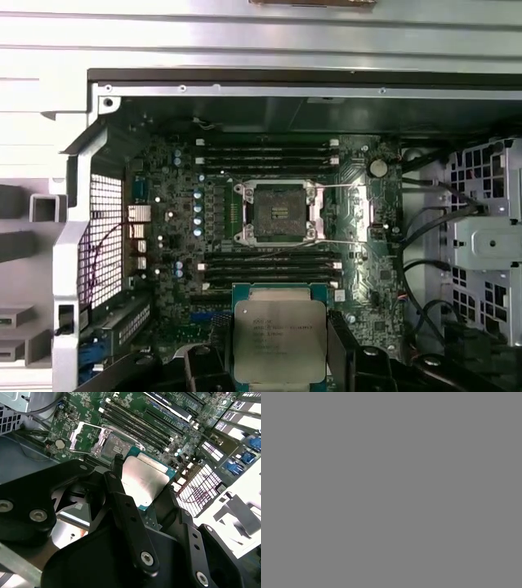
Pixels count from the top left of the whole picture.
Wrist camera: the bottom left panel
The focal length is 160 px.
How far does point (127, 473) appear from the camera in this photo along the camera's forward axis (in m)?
0.142

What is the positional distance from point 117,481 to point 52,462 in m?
0.310

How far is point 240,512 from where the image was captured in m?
0.351

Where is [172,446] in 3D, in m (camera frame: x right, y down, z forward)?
(0.087, -0.091, 0.343)

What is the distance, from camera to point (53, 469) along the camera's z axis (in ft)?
0.288

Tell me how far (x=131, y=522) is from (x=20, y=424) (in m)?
0.391

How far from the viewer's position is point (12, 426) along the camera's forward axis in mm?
325

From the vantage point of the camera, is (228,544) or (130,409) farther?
(228,544)

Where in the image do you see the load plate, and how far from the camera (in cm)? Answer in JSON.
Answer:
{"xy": [84, 437], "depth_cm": 34.4}

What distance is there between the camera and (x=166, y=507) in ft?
0.444

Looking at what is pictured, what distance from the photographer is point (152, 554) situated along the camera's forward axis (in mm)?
64

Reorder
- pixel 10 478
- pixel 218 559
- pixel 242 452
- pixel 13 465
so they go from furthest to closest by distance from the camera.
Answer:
pixel 13 465
pixel 10 478
pixel 242 452
pixel 218 559

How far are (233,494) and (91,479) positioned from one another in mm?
208

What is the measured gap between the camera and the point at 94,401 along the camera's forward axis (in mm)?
308

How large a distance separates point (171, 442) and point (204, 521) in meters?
0.172

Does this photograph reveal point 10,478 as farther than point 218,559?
Yes

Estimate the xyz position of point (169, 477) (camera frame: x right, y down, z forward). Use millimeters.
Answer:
(34, -11, 143)

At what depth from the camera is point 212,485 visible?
27.3 cm
